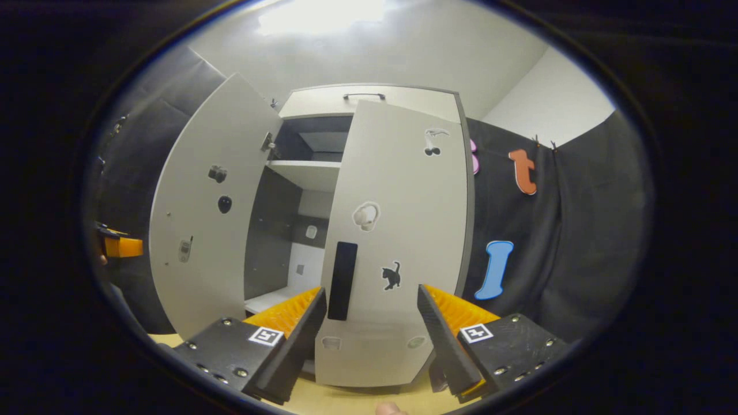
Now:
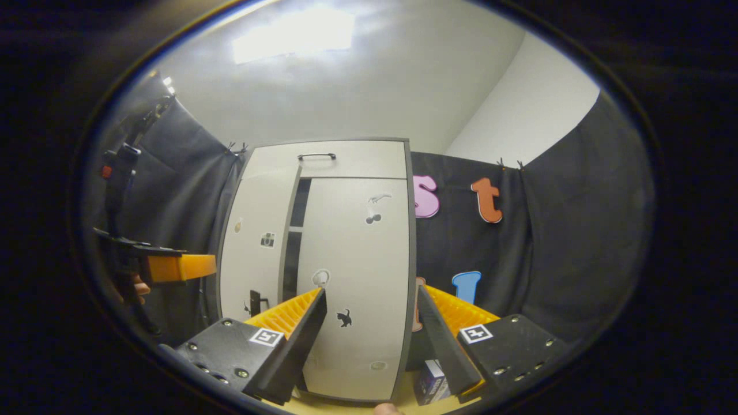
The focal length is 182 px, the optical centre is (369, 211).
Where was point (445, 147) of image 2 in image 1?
[482, 115]
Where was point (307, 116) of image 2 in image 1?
[341, 77]
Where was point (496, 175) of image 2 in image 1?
[531, 149]
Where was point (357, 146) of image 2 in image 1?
[405, 92]
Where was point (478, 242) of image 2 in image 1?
[513, 212]
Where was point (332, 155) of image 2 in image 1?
[381, 96]
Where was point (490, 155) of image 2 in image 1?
[526, 131]
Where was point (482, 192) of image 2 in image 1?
[519, 162]
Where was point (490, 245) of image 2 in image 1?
[523, 218]
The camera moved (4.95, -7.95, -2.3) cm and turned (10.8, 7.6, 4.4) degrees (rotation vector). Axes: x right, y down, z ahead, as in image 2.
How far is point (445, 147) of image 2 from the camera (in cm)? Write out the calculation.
Match in image 1: (482, 115)
Lens distortion: too large to triangulate
Depth by eye ≈ 183.5 cm
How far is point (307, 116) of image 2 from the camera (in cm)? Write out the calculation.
Match in image 1: (341, 77)
Lens distortion: too large to triangulate
Depth by eye ≈ 137.8 cm
